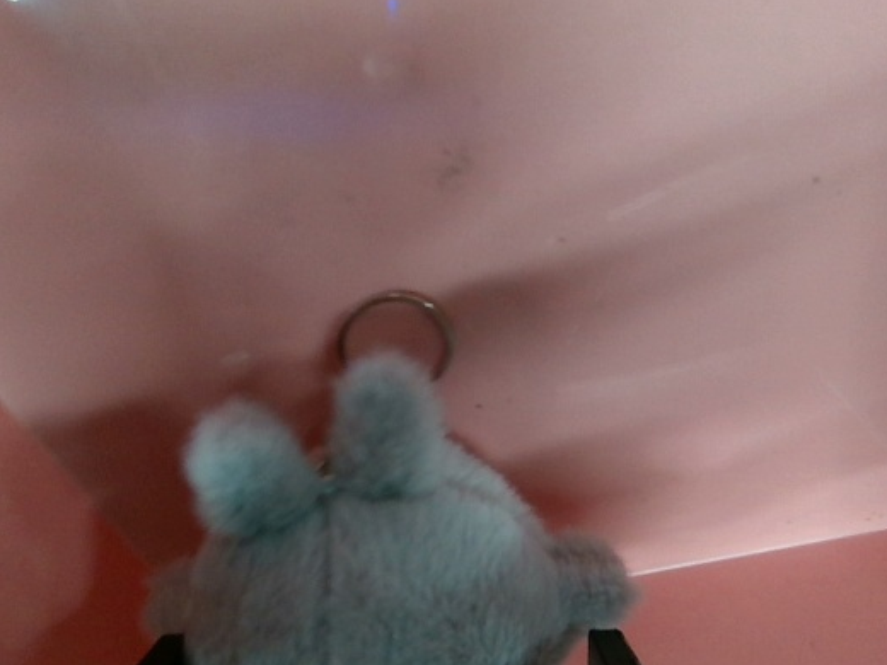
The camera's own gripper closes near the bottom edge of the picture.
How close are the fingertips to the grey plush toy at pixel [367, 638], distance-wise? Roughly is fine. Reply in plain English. I estimate 5 cm.
